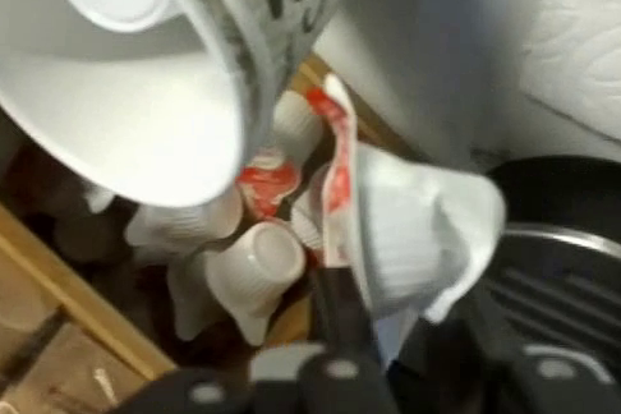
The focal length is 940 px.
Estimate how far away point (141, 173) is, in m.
0.243
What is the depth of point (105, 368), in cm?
28.3
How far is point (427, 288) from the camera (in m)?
0.155
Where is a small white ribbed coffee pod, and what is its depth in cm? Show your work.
Location: (257, 267)
Endpoints: (224, 308), (302, 251)
Apparent size = sqrt((302 - 224)^2 + (308 - 251)^2) = 97 px
True size ≈ 3.9 cm
Depth = focal length * true size / apparent size = 940 * 3.9 / 97 = 37.8 cm
